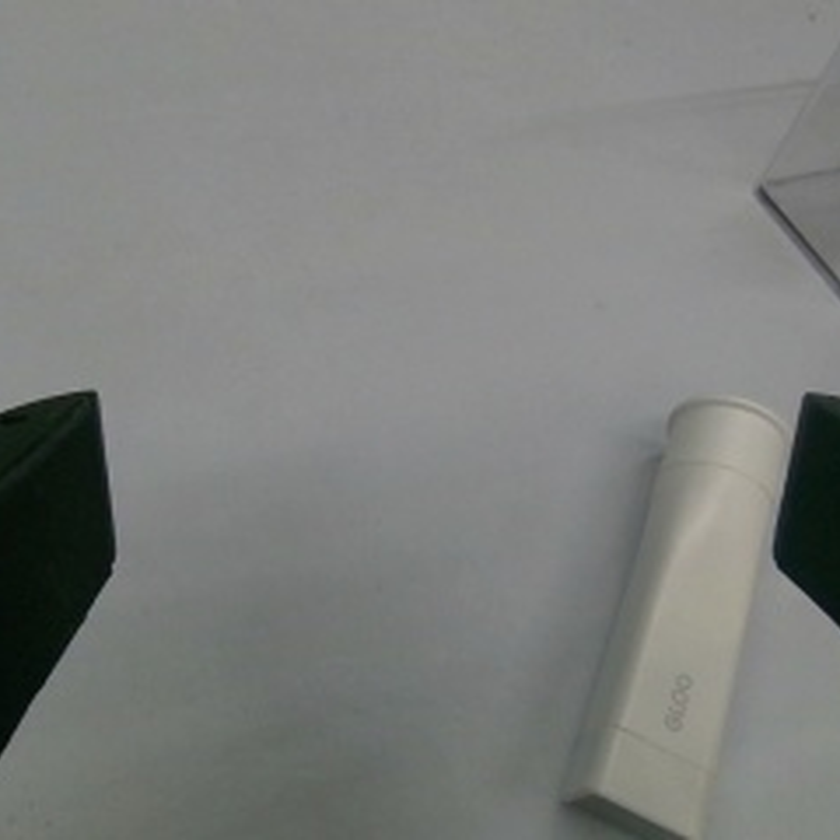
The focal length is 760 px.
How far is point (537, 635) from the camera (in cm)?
15.8
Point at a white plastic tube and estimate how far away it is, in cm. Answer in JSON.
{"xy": [659, 698], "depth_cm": 13.2}
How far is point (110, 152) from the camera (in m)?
0.230
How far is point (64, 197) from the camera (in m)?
0.217
